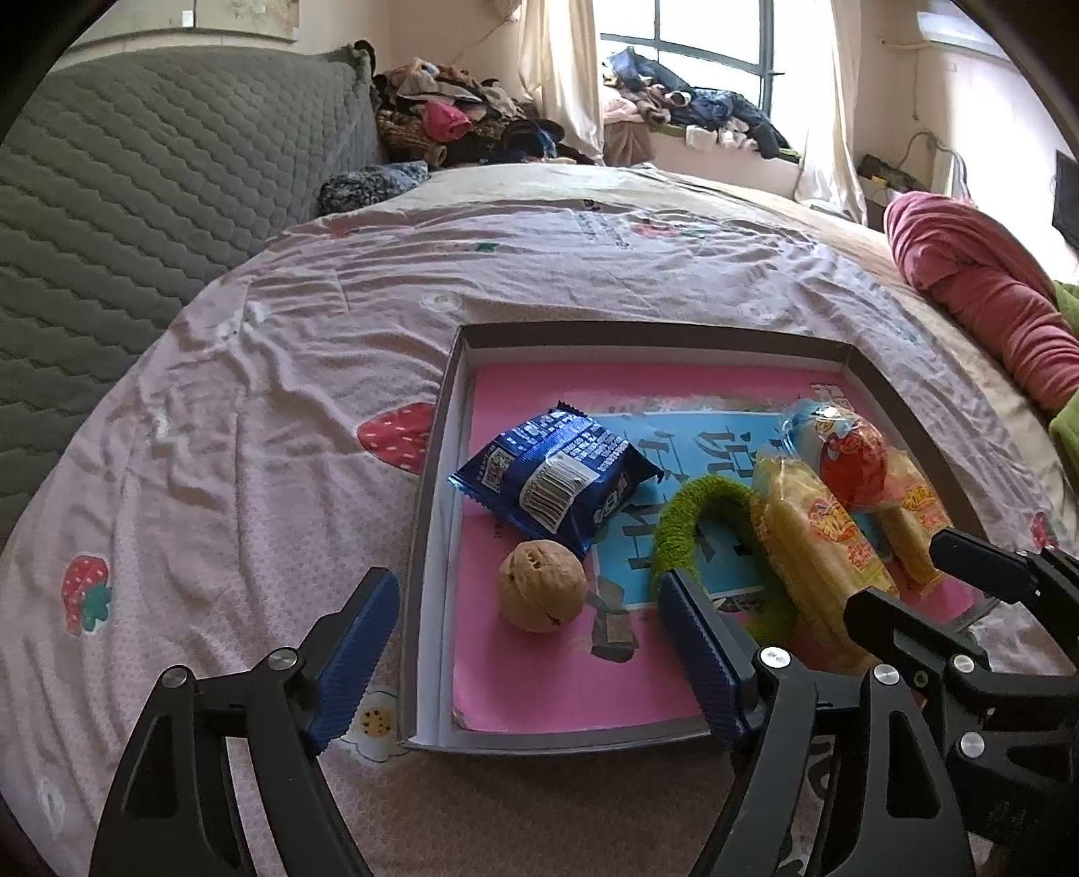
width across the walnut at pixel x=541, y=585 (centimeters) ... 3.2
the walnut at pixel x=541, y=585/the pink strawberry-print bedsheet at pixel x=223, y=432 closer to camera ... walnut
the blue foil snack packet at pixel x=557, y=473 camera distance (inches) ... 6.7
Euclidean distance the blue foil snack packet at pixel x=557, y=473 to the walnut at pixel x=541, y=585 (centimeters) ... 5.0
